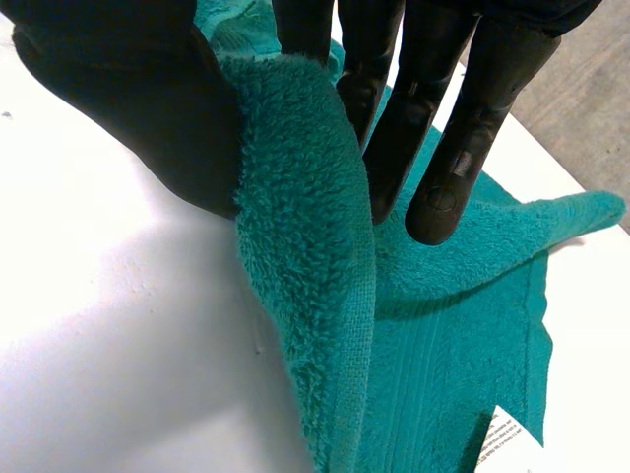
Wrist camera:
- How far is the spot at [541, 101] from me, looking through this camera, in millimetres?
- ~607mm
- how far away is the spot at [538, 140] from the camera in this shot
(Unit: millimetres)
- ~618mm
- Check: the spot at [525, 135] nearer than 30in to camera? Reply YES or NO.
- YES
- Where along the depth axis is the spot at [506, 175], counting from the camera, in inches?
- ~18.5in
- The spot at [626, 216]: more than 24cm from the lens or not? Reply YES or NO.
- YES
